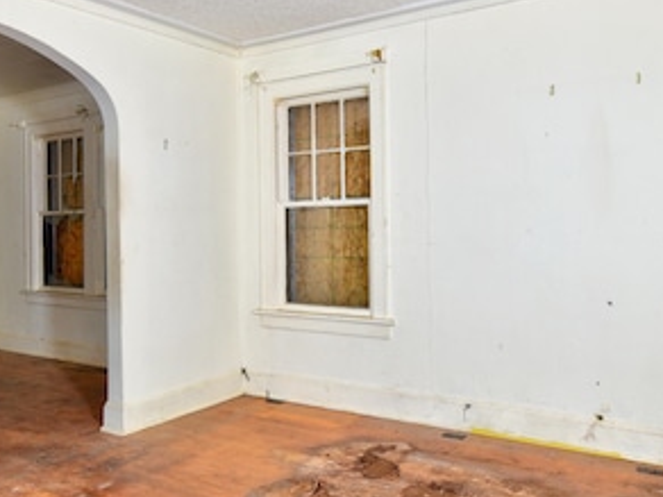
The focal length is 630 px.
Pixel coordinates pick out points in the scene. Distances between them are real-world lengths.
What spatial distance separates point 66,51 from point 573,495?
3692 mm

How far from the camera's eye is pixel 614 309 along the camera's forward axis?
12.1ft

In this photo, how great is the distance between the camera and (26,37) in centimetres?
348

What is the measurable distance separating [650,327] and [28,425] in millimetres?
3932

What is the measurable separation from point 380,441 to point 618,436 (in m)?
1.34

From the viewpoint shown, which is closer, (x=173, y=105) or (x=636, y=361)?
(x=636, y=361)

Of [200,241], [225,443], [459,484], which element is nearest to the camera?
[459,484]

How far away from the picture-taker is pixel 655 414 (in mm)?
3610

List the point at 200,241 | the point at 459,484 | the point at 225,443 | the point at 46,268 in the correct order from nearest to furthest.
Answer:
the point at 459,484 → the point at 225,443 → the point at 200,241 → the point at 46,268

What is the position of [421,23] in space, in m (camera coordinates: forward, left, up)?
(4.20, -0.59, 1.51)

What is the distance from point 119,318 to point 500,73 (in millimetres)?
2892

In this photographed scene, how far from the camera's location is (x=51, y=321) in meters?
6.39

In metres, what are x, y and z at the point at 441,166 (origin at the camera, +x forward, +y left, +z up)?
(4.18, -0.71, 0.54)

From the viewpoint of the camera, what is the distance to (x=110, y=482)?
329 centimetres

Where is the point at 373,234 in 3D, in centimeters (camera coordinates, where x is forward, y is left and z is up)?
(442, -28, 10)

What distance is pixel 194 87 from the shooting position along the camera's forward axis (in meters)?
4.60

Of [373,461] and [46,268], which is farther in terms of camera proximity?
[46,268]

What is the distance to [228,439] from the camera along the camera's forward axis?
3968 millimetres

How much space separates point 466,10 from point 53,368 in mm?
4816

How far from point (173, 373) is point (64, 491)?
1.33 metres

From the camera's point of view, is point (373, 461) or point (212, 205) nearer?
point (373, 461)

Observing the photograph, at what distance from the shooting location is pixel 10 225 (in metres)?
6.66

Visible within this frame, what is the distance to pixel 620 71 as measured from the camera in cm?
362
